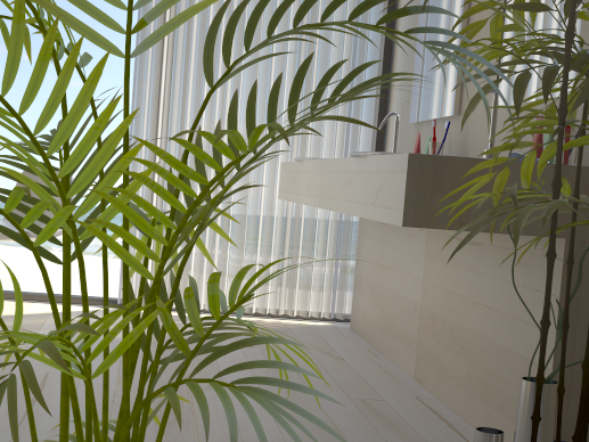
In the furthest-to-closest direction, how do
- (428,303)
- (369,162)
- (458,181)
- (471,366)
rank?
(428,303), (471,366), (369,162), (458,181)

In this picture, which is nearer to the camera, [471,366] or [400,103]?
[471,366]

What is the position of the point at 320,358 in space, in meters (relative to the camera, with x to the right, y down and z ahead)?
(0.10, 0.54, 4.01)

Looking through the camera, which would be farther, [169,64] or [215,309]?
[169,64]

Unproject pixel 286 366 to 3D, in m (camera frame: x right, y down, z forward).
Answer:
(-0.01, 0.18, 1.22)

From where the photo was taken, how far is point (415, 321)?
3.77 meters

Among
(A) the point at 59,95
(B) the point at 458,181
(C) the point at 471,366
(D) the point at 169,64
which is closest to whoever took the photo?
(A) the point at 59,95

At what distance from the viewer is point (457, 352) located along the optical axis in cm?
325

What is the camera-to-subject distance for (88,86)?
1.09 metres

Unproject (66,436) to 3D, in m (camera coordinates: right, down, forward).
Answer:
(-0.28, 0.27, 1.23)

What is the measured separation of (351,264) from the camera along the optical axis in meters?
5.01

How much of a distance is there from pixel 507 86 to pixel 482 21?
184 centimetres

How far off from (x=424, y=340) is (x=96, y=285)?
39.2 ft

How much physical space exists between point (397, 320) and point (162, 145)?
1534 mm

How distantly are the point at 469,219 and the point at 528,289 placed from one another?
36cm

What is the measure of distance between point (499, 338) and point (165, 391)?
1868 millimetres

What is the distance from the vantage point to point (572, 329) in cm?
252

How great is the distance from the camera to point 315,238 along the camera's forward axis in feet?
16.2

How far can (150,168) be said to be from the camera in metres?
1.05

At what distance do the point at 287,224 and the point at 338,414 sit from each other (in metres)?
1.97

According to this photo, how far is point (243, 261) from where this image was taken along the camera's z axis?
16.0 feet

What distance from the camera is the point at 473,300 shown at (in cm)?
314

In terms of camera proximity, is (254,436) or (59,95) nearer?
(59,95)
